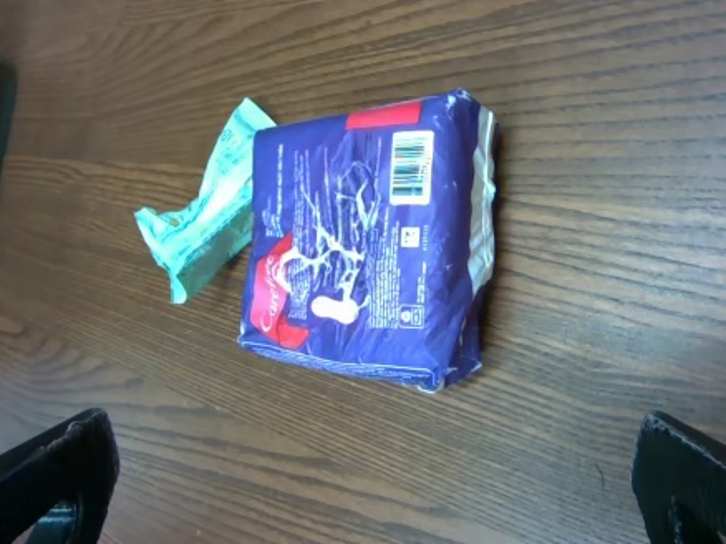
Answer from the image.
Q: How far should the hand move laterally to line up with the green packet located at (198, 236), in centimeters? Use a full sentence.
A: The lateral offset of the green packet located at (198, 236) from the gripper fingertips is 11.2 centimeters left.
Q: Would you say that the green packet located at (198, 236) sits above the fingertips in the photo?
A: Yes.
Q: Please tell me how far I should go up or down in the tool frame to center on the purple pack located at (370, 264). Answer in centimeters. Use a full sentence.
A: The up/down move of the end effector in its own frame that lines it up with the purple pack located at (370, 264) is 3.8 centimeters down.
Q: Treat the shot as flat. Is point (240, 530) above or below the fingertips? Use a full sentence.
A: Point (240, 530) appears below the fingertips in the shot.
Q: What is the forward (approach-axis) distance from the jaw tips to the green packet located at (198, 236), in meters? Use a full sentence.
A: Looking down the gripper's axis, the fingertips are behind the green packet located at (198, 236) by 0.240 meters.
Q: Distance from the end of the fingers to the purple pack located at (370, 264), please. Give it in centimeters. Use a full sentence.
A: The purple pack located at (370, 264) lies roughly 15.0 centimeters from the fingertips.
